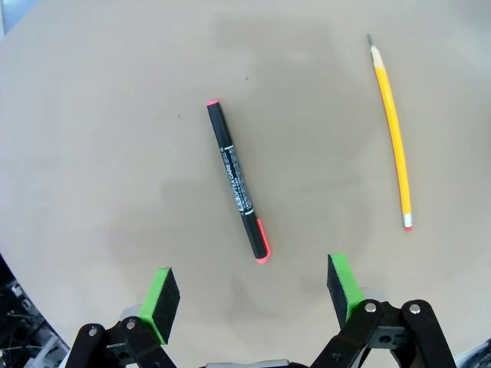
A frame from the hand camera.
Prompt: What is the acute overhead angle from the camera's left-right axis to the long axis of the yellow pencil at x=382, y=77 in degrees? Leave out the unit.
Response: 70

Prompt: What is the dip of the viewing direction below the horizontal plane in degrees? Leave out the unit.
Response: 69

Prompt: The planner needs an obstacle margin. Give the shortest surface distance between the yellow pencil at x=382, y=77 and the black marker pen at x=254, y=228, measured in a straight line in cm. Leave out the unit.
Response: 11.2

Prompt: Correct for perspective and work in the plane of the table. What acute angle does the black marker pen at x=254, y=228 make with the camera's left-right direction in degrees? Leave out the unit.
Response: 72

